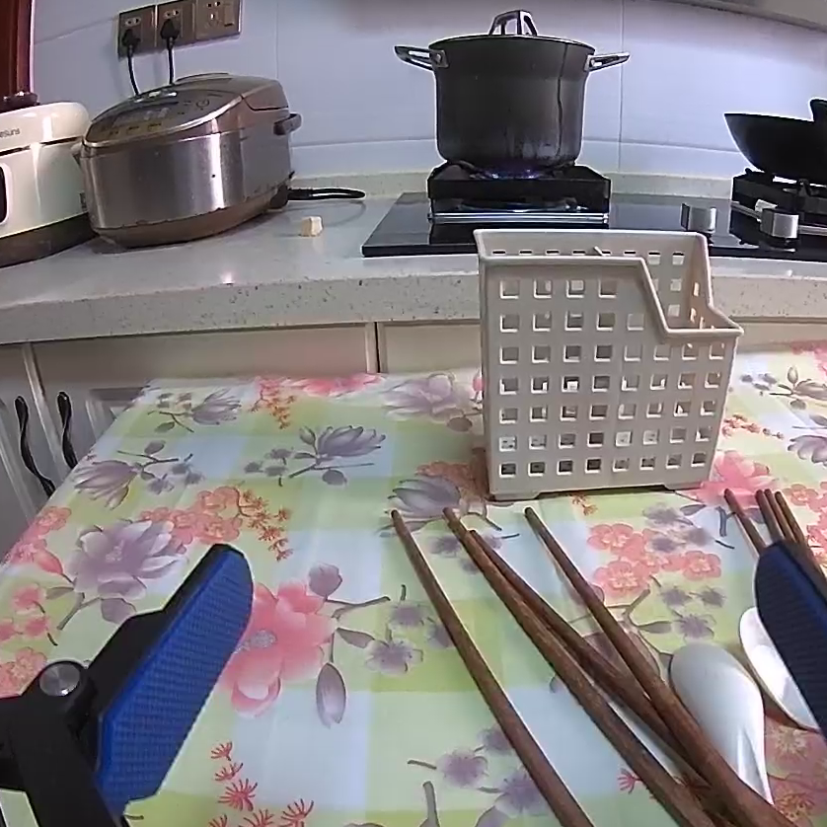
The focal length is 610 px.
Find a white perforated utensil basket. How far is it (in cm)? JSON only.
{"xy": [608, 350], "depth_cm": 32.8}
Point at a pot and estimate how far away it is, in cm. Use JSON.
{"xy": [509, 88], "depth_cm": 64.4}
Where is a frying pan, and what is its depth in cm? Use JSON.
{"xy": [800, 150], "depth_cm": 69.6}
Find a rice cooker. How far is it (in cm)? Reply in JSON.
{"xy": [16, 186], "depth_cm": 60.7}
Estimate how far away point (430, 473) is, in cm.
39.3
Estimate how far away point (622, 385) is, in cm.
33.6
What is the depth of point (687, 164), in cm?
105.1
